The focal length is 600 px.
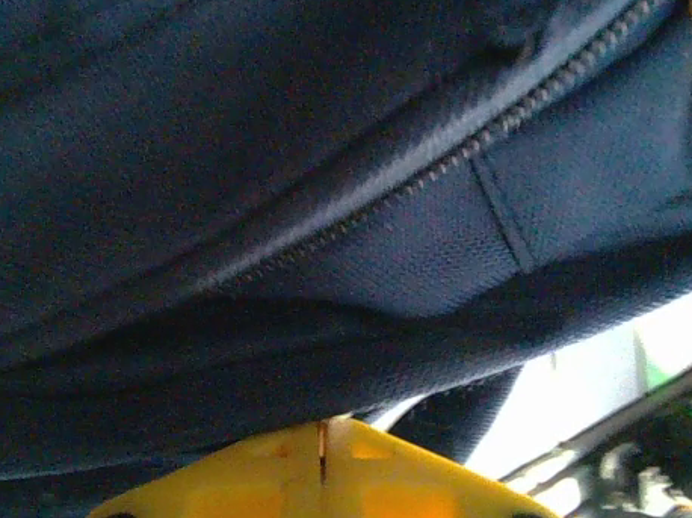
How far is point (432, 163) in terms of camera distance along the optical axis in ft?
0.259

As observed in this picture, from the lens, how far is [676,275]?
0.096m

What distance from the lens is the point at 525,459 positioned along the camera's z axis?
37.2 centimetres

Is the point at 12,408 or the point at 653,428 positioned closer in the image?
the point at 12,408

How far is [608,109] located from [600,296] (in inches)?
1.13

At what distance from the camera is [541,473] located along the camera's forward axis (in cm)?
38.0

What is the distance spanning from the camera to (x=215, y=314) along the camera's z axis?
8.7 centimetres

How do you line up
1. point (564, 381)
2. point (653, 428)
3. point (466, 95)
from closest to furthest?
point (466, 95)
point (564, 381)
point (653, 428)

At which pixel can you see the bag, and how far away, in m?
(203,136), 0.079 m

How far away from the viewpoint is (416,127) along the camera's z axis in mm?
74

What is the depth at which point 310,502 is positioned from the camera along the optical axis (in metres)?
0.067

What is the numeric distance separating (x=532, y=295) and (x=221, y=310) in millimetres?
48

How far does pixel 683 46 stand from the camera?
0.273 ft

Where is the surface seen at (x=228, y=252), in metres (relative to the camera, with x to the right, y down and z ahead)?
(-0.015, -0.001, 0.078)

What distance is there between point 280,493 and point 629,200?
0.065m

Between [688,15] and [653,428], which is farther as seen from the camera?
[653,428]

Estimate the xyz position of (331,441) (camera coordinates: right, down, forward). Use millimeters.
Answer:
(-2, 25, 82)

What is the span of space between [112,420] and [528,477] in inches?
13.37
